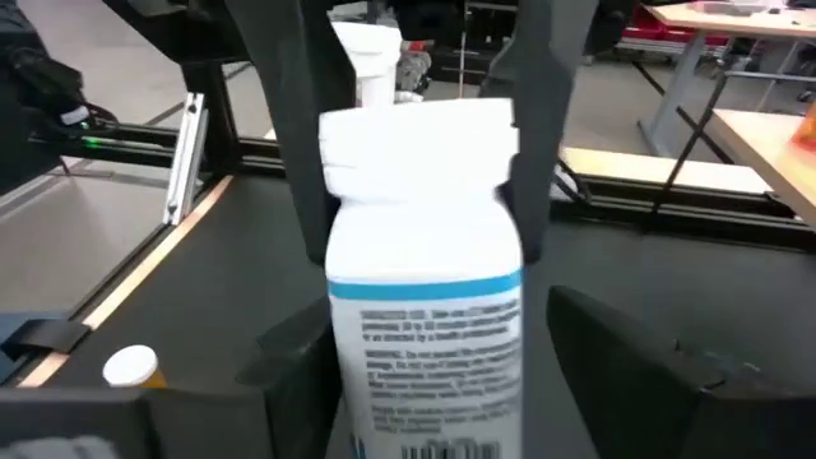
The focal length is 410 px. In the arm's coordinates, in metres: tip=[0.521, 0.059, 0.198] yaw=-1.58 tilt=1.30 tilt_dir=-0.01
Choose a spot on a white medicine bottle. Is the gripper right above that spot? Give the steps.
White medicine bottle: pixel (427, 293)
Going straight down, the gripper lands at: (449, 301)
Offset right in the picture ≈ -0.008 m
Offset up in the picture ≈ -0.025 m
Picture right, in the arm's axes = (cos(yaw), sin(yaw)) = (cos(-1.58), sin(-1.58)) = (-0.009, -1.000)
Picture up, in the arm's axes = (-sin(yaw), cos(yaw)) = (1.000, -0.009)
Move = offset right * picture right + offset up * picture up = -0.008 * (-0.009, -1.000) + (-0.025) * (1.000, -0.009) = (-0.025, 0.008) m
New position = tip + move = (0.521, 0.059) + (-0.025, 0.008) = (0.496, 0.067) m
Distance to move = sqrt((-0.025)^2 + 0.008^2) = 0.026 m
Lined up (within 0.02 m)? 0.026 >= 0.02, so no
